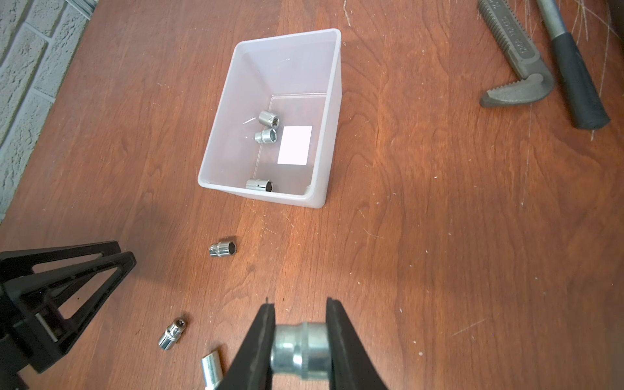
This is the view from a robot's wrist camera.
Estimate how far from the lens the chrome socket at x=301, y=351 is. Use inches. 2.7
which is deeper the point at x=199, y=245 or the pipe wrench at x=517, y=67 point at x=199, y=245
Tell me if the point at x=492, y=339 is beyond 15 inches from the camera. No.
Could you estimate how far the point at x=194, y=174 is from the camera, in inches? 11.9
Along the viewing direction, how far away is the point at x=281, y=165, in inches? 9.9
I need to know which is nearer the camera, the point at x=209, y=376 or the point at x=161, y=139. point at x=209, y=376
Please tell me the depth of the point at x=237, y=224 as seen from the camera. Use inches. 10.1
